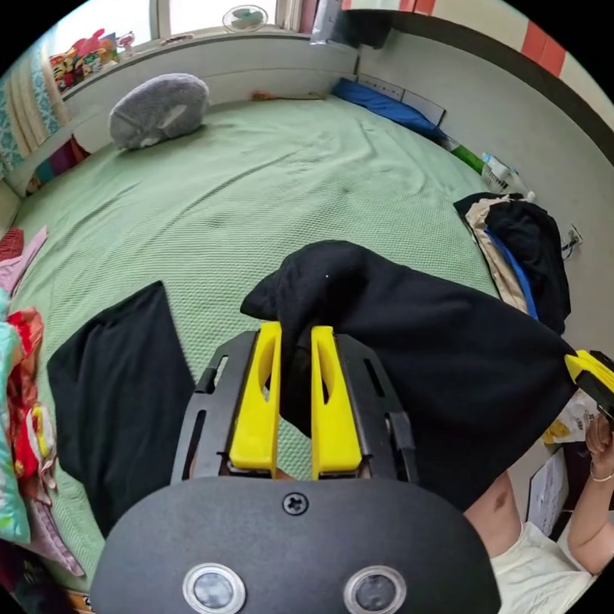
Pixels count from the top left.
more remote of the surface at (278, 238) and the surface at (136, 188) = The surface at (136, 188).
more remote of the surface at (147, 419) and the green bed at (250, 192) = The green bed at (250, 192).
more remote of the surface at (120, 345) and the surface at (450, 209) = The surface at (450, 209).
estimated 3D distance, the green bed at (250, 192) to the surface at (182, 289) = 30.4 cm.
